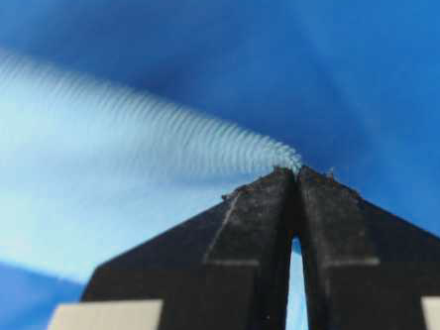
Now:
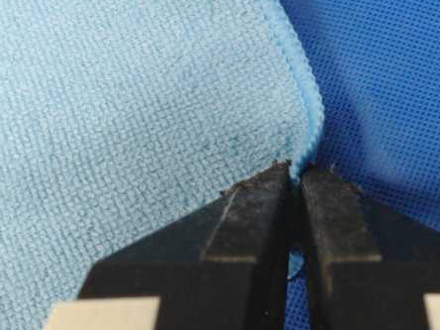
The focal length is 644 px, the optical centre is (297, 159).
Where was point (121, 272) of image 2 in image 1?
on the gripper
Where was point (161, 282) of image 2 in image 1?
on the gripper
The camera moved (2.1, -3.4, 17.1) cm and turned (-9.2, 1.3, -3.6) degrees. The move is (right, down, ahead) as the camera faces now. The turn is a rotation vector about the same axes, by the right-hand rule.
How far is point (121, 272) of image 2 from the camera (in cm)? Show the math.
In image 1: it moves with the camera, so can't triangulate
Estimated depth ~ 8.2 cm
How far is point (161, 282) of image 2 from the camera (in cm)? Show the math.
In image 1: it moves with the camera, so can't triangulate
Estimated depth ~ 8.0 cm
